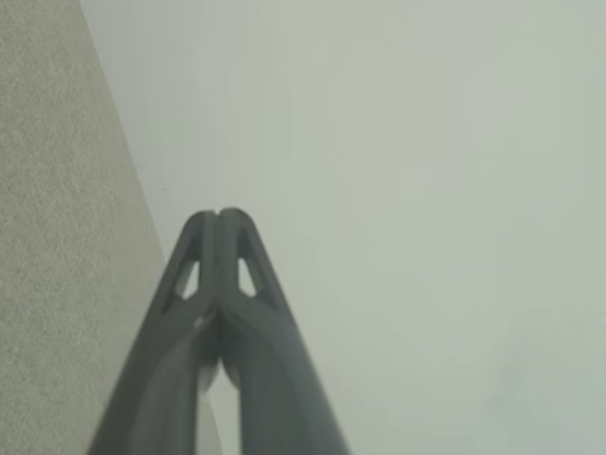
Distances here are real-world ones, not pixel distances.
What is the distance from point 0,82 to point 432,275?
683mm

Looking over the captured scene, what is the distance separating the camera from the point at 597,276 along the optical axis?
834 millimetres

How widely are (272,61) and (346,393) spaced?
63.2cm

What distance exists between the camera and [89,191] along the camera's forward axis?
0.331 m

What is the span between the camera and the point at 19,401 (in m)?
0.235

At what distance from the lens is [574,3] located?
0.577 meters

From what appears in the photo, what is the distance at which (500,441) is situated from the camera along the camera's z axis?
1.101 m

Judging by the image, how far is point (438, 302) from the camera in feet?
2.807

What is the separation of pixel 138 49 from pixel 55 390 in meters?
0.419

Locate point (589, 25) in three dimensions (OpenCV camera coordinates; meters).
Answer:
(0.308, -0.218, 0.594)

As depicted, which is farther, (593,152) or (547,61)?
(593,152)

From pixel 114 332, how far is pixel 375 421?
0.805m

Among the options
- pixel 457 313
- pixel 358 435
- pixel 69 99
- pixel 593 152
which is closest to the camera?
pixel 69 99

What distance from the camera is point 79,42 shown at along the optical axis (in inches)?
13.82

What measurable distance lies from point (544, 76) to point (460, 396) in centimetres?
60.8

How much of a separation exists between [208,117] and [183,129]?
0.036m

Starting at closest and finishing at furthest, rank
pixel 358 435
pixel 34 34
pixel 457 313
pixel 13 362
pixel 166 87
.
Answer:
pixel 13 362 → pixel 34 34 → pixel 166 87 → pixel 457 313 → pixel 358 435

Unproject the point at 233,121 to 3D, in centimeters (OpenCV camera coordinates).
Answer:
(-8.3, -12.9, 63.7)

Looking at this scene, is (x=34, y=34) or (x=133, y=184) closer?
(x=34, y=34)

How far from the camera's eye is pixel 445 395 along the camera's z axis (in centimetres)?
100.6

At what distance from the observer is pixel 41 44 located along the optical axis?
0.285 metres

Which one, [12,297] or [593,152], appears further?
[593,152]

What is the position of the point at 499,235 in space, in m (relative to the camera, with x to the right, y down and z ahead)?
(0.267, 0.009, 0.774)
